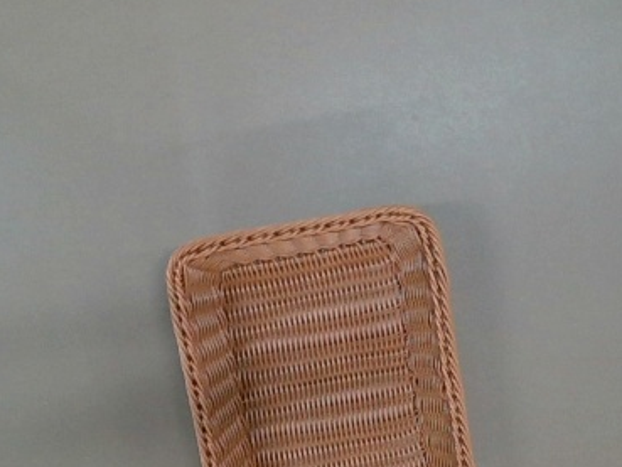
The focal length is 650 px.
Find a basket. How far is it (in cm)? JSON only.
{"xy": [312, 324], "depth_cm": 63.8}
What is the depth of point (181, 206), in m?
0.63
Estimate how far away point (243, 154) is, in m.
0.63
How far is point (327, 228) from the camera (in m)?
0.58
